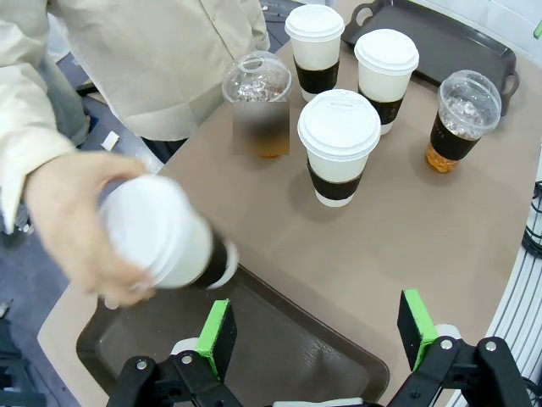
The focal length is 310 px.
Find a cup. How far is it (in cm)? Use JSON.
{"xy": [340, 122], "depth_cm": 31.0}
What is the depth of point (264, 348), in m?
0.383
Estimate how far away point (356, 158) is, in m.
0.309
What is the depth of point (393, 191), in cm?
44.8
